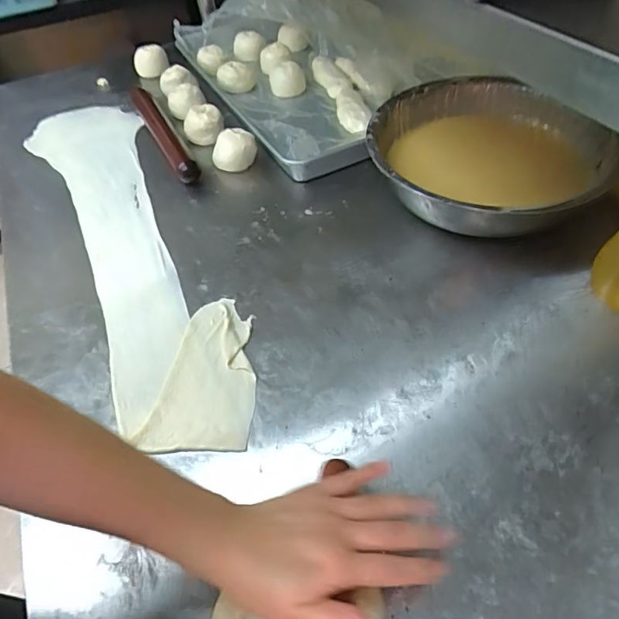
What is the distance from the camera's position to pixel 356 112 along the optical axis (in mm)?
776

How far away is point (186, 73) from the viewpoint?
3.031ft

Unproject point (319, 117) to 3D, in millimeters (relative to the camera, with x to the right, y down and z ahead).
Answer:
(20, -350, 836)

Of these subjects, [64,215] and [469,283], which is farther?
[64,215]

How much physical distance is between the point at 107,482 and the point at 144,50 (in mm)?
994

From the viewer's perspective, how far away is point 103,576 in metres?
0.391

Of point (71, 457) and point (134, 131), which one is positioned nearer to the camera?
point (71, 457)

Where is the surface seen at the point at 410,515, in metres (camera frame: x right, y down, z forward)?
(0.076, 0.155, 0.349)

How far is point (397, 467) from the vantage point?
1.395 ft

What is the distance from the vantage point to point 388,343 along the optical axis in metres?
0.523

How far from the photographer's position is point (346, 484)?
0.356 m

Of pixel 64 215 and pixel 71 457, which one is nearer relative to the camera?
pixel 71 457

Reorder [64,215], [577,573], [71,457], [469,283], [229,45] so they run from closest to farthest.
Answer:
[71,457]
[577,573]
[469,283]
[64,215]
[229,45]

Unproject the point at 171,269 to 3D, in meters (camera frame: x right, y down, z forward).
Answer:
(-0.179, -0.052, 0.606)

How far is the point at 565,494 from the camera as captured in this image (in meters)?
0.405

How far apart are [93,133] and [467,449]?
2.853 ft

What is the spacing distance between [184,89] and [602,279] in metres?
0.750

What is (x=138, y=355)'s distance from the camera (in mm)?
538

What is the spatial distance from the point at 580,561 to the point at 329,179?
0.566 metres

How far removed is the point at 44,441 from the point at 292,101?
30.11 inches

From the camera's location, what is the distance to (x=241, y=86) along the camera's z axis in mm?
920

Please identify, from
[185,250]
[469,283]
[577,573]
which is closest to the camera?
[577,573]

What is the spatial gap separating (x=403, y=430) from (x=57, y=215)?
0.629 meters
